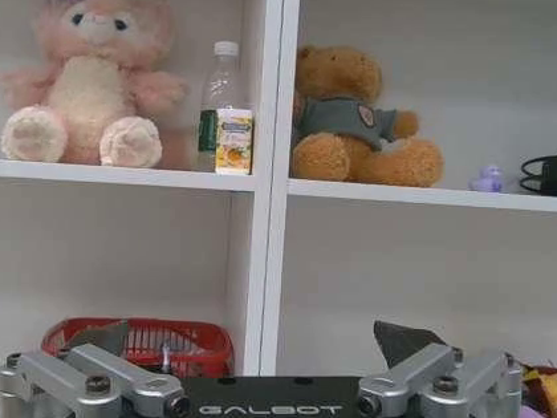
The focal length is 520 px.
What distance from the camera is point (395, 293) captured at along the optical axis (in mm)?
890

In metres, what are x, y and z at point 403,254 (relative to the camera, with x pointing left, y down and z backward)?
(-0.206, 0.076, -0.889)

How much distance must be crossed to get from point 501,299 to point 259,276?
524 mm

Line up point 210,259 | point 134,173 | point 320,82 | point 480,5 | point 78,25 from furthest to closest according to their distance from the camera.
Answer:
point 480,5
point 210,259
point 320,82
point 78,25
point 134,173

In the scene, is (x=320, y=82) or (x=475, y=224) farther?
(x=475, y=224)

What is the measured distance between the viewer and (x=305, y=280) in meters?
0.86

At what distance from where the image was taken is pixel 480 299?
0.92 meters

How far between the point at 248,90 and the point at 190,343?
1.312ft

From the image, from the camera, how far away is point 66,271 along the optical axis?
780mm

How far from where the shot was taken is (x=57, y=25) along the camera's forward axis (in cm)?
66.8

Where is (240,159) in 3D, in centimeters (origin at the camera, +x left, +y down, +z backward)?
(4.6, -5.9, -62.3)

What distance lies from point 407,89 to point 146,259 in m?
0.51

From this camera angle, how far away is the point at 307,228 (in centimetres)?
85.5

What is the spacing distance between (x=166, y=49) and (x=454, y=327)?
2.142 ft

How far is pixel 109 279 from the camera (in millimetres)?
793

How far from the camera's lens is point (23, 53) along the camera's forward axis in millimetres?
754

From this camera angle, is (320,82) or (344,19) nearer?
(320,82)

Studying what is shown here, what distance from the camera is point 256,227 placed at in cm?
59.9

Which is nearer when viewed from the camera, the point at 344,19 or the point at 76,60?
the point at 76,60

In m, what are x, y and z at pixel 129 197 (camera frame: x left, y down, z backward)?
(0.233, -0.018, -0.794)

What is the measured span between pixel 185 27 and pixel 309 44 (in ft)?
0.66

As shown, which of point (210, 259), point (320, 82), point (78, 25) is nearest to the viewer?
point (78, 25)

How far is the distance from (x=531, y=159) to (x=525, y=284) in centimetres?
21.4
